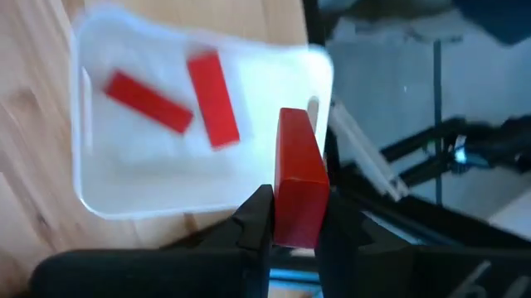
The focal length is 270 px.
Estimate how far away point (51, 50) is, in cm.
22.1
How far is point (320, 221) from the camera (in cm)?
8.2
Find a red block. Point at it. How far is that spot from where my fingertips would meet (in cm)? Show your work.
Where the fingertips would meet: pixel (292, 198), depth ≈ 11.0 cm
Red block: pixel (126, 90), depth ≈ 24.1 cm
Forward = object depth - fingertip depth = 24.1 - 11.0 = 13.1 cm
Right of the fingertips ≈ -13.7 cm
Down from the fingertips ≈ -7.4 cm
Straight-line distance = sqrt(forward^2 + right^2 + down^2) = sqrt(13.1^2 + (-13.7)^2 + (-7.4)^2) = 20.3 cm
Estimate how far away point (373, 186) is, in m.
0.321
